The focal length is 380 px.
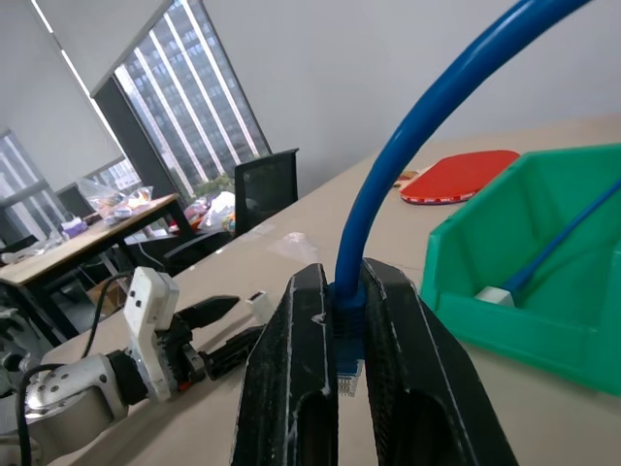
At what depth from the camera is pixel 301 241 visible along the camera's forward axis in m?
0.592

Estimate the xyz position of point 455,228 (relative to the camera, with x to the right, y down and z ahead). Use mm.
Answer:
(106, -3, 271)

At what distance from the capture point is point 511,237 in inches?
11.64

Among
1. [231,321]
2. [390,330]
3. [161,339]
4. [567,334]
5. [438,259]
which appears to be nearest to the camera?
[390,330]

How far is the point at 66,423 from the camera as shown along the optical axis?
0.289 m

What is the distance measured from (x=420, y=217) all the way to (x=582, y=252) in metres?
0.210

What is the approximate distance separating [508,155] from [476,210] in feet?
0.953

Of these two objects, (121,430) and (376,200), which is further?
(121,430)

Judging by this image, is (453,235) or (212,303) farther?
(212,303)

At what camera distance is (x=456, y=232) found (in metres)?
0.271

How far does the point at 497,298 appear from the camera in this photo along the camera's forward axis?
0.263 metres

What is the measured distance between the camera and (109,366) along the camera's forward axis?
1.055 feet

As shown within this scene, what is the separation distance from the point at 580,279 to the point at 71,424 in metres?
0.389

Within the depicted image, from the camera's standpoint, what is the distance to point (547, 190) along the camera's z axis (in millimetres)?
309

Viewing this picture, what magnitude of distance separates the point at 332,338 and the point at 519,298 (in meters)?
0.257

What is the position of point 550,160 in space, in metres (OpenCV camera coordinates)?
(0.193, -0.057, 0.299)

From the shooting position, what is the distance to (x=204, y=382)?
13.94 inches

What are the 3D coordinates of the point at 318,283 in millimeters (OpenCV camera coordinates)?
(3, 10, 80)

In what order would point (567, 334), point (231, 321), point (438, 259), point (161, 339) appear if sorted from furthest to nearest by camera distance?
point (231, 321) > point (161, 339) > point (438, 259) > point (567, 334)

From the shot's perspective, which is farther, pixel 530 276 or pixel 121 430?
pixel 121 430

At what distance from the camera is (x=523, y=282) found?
27.4cm

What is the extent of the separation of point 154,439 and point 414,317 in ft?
1.055

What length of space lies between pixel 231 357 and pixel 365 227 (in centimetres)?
30.9
